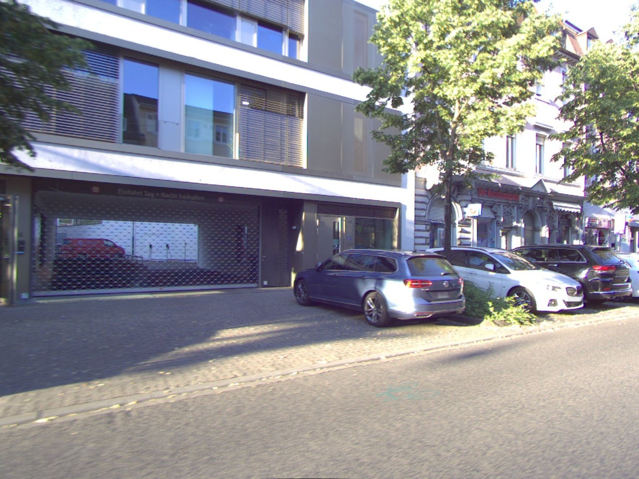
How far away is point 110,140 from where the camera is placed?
34.6 ft

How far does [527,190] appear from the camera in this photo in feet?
67.5

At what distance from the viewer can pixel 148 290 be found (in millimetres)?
11470

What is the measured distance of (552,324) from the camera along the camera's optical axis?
8313 millimetres

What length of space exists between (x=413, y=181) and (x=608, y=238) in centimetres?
1768

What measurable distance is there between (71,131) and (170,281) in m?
5.96

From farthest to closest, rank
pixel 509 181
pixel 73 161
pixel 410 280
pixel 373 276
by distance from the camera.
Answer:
pixel 509 181, pixel 73 161, pixel 373 276, pixel 410 280

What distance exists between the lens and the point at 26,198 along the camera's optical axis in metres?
9.81

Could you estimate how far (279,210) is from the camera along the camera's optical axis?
15113 millimetres

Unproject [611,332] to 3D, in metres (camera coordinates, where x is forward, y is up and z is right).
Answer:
(7.43, -1.67, 5.43)

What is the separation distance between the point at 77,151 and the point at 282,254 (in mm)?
7370

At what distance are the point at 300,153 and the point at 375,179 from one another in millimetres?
3276

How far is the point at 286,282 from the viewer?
14.2 m

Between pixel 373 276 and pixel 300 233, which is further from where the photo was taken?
pixel 300 233

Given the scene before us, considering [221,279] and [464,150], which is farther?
[221,279]

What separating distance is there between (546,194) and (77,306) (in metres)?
22.5

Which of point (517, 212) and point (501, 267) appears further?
point (517, 212)

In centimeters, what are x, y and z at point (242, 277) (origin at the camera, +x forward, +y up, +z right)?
(1622, -151, -319)

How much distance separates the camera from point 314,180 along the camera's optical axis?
1370cm

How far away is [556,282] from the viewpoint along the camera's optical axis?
9.48 m

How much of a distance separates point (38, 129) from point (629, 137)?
728 inches

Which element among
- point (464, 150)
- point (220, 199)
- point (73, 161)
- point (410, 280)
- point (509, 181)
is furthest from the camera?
point (509, 181)

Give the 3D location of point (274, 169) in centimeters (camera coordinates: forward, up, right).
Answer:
(1285, 221, -146)
